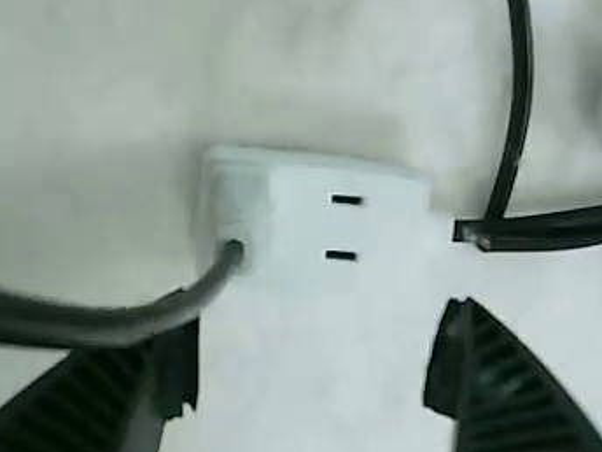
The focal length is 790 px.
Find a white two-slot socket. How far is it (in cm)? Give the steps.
Position in the image: (321, 221)
Endpoints: (200, 209), (421, 232)
Size in the image = sqrt((421 - 200)^2 + (232 - 209)^2) = 222 px
Actual size ≈ 5.2 cm
Depth = focal length * actual size / size in the image = 790 * 5.2 / 222 = 18.5 cm
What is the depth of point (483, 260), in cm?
18.6
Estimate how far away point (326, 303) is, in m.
0.188
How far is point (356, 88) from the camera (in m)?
0.180
